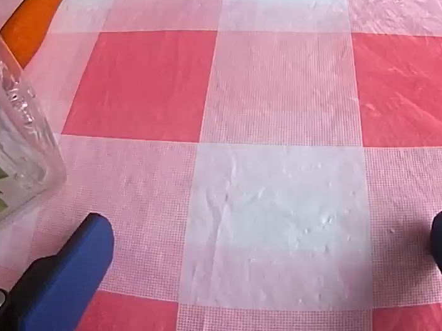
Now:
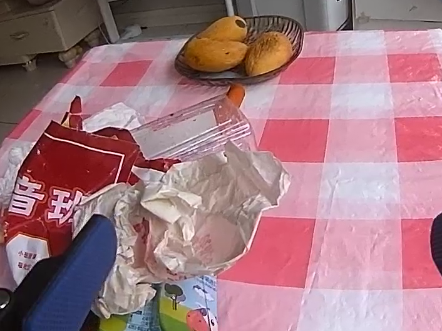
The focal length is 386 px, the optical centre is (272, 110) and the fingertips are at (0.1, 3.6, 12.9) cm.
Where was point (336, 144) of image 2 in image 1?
[228, 95]
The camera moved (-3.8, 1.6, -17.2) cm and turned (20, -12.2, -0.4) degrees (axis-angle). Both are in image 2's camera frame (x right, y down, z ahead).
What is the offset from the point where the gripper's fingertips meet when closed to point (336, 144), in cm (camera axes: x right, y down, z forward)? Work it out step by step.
Match in image 1: (228, 95)
Lens distortion: small
Corrected for the turn = (228, 95) rotated by (-20, 12.2, 0.4) degrees = (311, 234)
Parallax in y = 234 − 144 = 90 px
Pixels from centre = 234 − 110 = 124 px
Depth = (focal length × move down − pixels from centre × move ahead) ÷ parallax = (386 × 1.6 − 124 × (-17.2)) ÷ 90 = (617.6 − (-2132.8)) ÷ 90 = 2750.4 ÷ 90 = 30.6 cm
Right of the camera ≈ 5.2 cm
Down from the camera ≈ 2.8 cm
From the fingertips = (right, down, depth) − fingertips = (5.2, 2.8, 30.6) − (0.1, 3.6, 12.9) = (5.1, -0.8, 17.7) cm
Between the fingers? no
